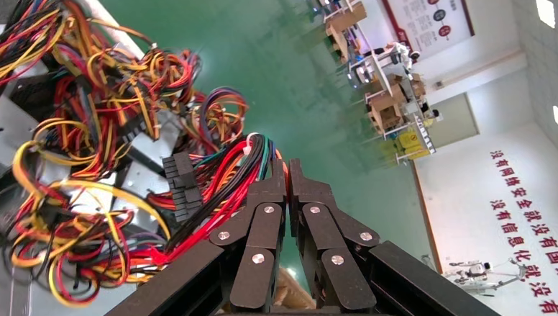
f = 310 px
<question>Please tell me the depth of the spot at pixel <138, 161> as seen from the camera.
a) 44.4 centimeters
b) 25.9 centimeters</question>
<answer>a)</answer>
<question>I'm trying to figure out if the spot at pixel <364, 296> or the spot at pixel <398, 120> is closer to the camera. Which?
a) the spot at pixel <398, 120>
b) the spot at pixel <364, 296></question>
<answer>b)</answer>
<question>Compute the depth difference, the spot at pixel <501, 291> minus the spot at pixel <200, 135>.
a) 164.3 centimeters
b) 380.5 centimeters
c) 107.9 centimeters
d) 250.0 centimeters</question>
<answer>b)</answer>
<question>i need the depth for the spot at pixel <64, 87>
a) 40.0 centimeters
b) 76.1 centimeters</question>
<answer>a)</answer>
<question>Estimate the camera's range to the spot at pixel <530, 121>.
a) 555.3 centimeters
b) 270.5 centimeters</question>
<answer>a)</answer>
